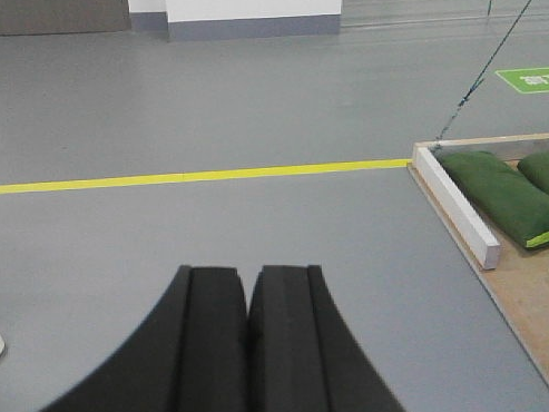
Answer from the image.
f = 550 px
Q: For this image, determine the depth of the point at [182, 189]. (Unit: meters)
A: 1.77 meters
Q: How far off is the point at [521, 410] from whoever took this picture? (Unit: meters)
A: 1.12 meters
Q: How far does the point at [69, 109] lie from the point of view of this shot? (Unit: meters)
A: 2.29 meters
